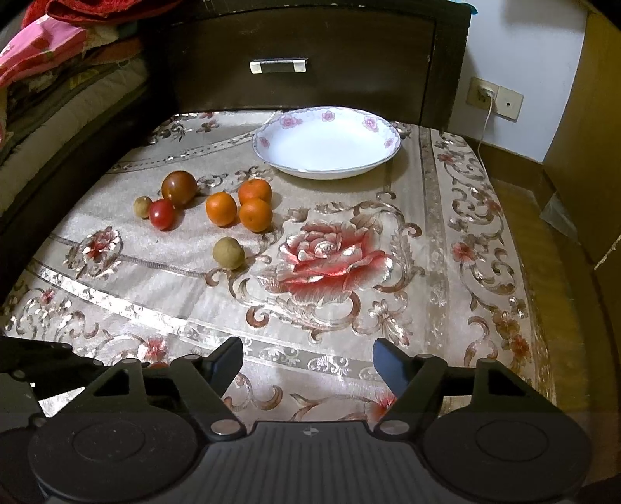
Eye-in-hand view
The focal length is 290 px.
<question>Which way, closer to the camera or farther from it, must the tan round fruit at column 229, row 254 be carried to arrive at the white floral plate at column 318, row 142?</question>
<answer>Farther</answer>
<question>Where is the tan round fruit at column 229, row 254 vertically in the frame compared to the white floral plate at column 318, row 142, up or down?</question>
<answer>Down</answer>
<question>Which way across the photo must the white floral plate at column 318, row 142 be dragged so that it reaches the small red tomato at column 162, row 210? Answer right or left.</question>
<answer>Left</answer>
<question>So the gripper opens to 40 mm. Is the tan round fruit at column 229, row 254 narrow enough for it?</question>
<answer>Yes</answer>
